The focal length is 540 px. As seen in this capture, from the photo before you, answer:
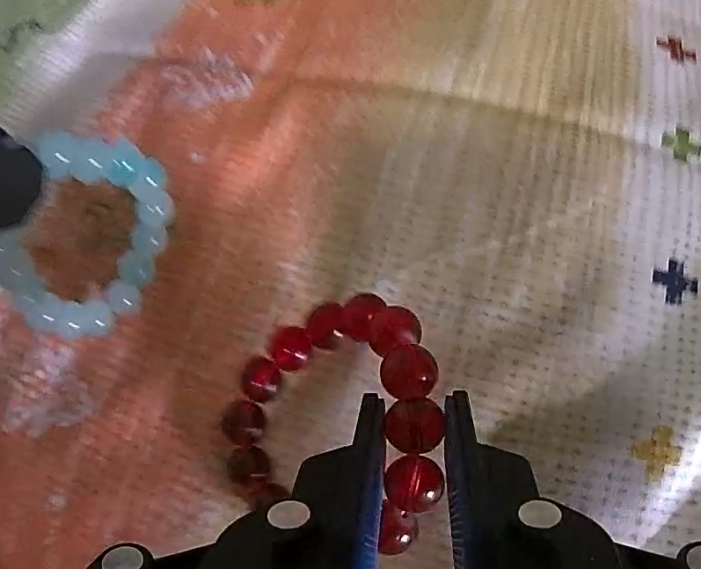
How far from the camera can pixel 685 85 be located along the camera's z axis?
0.178 metres

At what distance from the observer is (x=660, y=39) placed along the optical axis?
19.1 cm

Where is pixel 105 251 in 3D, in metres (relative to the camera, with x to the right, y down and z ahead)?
(-0.089, -0.012, 0.181)

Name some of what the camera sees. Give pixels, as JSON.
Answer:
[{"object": "dark red bead bracelet", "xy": [338, 387]}]

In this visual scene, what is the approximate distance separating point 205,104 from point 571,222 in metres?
0.145

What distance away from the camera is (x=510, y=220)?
0.538 feet

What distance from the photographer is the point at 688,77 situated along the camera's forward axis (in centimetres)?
18.0

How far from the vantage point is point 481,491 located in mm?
83

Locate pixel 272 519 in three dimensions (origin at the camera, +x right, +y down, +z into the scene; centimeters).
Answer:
(-1.3, 3.6, 7.7)

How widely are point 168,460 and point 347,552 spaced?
0.310ft

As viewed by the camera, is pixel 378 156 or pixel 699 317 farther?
pixel 378 156

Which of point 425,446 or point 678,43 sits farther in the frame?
point 678,43

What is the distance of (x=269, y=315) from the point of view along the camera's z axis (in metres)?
0.164

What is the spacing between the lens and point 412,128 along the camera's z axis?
184 mm

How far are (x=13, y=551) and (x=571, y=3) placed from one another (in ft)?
1.010

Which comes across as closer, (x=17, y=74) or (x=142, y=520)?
(x=142, y=520)

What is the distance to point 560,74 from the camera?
187 millimetres

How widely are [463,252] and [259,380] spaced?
72mm
